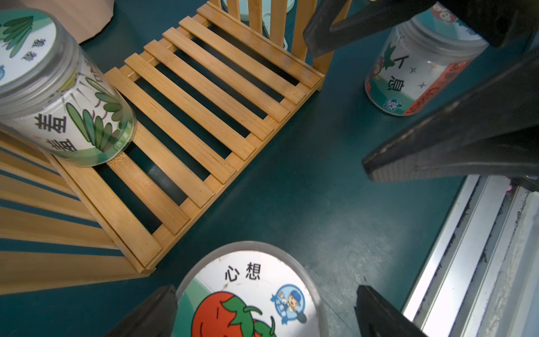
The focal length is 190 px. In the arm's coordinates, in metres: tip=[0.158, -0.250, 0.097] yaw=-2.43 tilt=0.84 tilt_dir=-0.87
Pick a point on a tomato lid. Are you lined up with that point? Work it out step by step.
Tomato lid: at (248, 294)
Going straight down, the gripper lands at: (265, 290)
Gap right in the image ≈ -0.009 m
Gap up in the image ≈ -0.001 m
Image right, in the arm's axes = (cos(yaw), sin(yaw)) = (cos(-2.43), sin(-2.43)) = (-0.757, -0.653)
Image up, in the arm's axes = (-sin(yaw), cos(yaw)) = (0.653, -0.757)
Move = gap right × image right + gap up × image up = -0.009 × (-0.757, -0.653) + (-0.001) × (0.653, -0.757) = (0.006, 0.007) m
Target = tip + move = (0.158, -0.250) + (0.006, 0.007) = (0.164, -0.243) m
Distance to move = √(0.006² + 0.007²) = 0.009 m
Lined up (within 0.02 m)? 0.009 < 0.02, so yes
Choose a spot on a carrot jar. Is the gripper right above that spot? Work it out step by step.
Carrot jar: at (414, 69)
Going straight down, the gripper lands at: (265, 290)
Gap right in the image ≈ 0.144 m
Gap up in the image ≈ 0.174 m
Image right, in the arm's axes = (cos(yaw), sin(yaw)) = (cos(-2.43), sin(-2.43)) = (-0.757, -0.653)
Image up, in the arm's axes = (-sin(yaw), cos(yaw)) = (0.653, -0.757)
Move = gap right × image right + gap up × image up = 0.144 × (-0.757, -0.653) + 0.174 × (0.653, -0.757) = (0.005, -0.226) m
Target = tip + move = (0.158, -0.250) + (0.005, -0.226) = (0.163, -0.476) m
Distance to move = √(0.005² + (-0.226)²) = 0.226 m
Lined up (within 0.02 m)? 0.226 ≥ 0.02, so no
